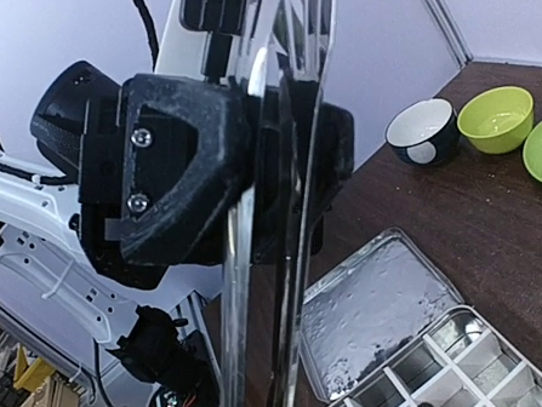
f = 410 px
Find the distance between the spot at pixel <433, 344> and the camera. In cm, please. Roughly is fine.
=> 32 centimetres
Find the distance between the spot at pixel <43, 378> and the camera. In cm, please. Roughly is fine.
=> 82 centimetres
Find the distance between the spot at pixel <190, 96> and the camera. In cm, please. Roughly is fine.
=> 10 centimetres
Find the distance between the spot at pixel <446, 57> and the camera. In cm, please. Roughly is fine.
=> 78 centimetres
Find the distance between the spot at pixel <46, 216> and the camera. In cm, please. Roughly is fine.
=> 29 centimetres
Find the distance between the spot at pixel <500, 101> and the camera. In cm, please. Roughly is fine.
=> 52 centimetres
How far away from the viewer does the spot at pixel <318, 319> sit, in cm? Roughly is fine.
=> 50 centimetres
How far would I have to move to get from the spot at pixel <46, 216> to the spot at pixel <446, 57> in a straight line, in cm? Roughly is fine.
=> 80 centimetres
